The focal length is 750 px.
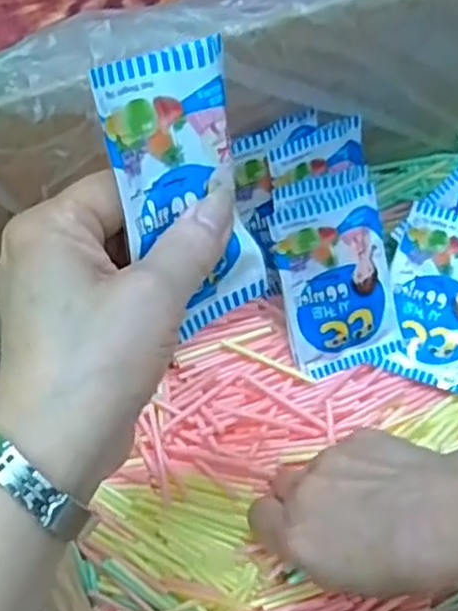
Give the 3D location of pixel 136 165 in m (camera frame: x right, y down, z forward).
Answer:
(-0.033, -0.049, 0.269)

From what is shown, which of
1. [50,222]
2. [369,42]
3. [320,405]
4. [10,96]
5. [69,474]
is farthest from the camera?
[320,405]

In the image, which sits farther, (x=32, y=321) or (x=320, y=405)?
(x=320, y=405)

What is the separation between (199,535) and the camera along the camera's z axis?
40.3 centimetres

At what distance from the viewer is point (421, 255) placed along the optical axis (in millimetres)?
480

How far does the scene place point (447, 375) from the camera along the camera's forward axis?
45.9 centimetres

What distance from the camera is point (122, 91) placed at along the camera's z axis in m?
0.261

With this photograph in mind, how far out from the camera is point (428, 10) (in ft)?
1.277

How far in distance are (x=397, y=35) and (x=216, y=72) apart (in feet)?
0.536

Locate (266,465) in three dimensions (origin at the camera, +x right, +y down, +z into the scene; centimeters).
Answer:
(2.1, 9.1, 42.4)

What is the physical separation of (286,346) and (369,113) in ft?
0.472

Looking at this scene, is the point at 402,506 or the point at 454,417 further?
the point at 454,417

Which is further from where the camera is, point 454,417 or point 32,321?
point 454,417

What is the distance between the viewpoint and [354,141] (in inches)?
17.96

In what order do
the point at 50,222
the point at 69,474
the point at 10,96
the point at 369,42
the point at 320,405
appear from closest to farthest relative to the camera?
1. the point at 69,474
2. the point at 50,222
3. the point at 10,96
4. the point at 369,42
5. the point at 320,405

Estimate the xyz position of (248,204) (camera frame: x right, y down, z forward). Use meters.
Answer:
(0.011, -0.058, 0.445)

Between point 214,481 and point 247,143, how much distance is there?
18.9 cm

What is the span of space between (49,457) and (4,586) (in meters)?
0.040

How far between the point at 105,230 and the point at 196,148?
0.146 feet

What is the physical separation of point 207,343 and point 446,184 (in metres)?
0.186

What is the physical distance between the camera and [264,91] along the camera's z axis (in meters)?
0.386

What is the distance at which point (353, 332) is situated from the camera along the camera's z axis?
1.498ft

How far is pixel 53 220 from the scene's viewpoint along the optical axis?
0.252 m
